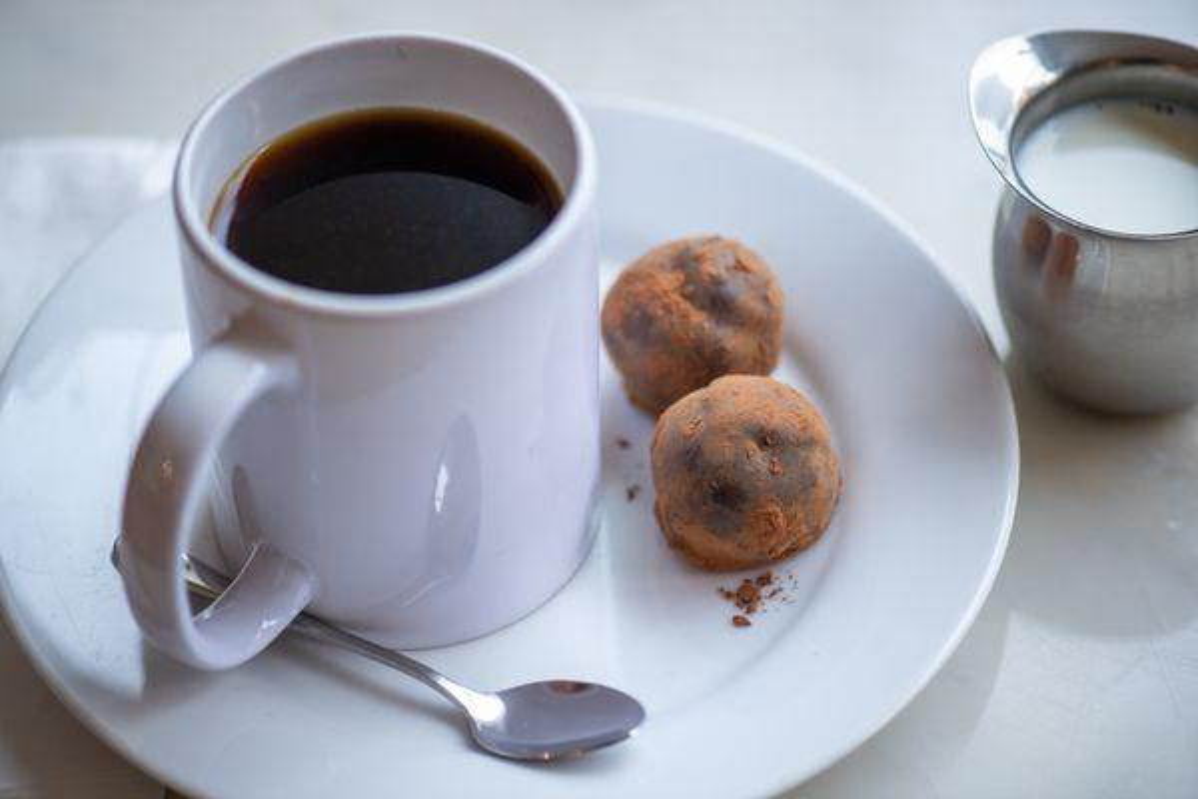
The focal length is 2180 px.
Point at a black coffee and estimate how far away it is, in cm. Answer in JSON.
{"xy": [384, 200], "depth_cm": 44.3}
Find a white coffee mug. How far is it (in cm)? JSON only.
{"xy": [372, 394], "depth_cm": 40.6}
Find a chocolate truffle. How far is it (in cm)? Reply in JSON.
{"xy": [743, 474], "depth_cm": 45.5}
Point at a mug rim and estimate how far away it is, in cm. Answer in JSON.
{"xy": [396, 300], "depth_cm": 39.8}
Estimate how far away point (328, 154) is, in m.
0.451
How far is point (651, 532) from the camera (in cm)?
48.3
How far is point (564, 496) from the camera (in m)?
0.454
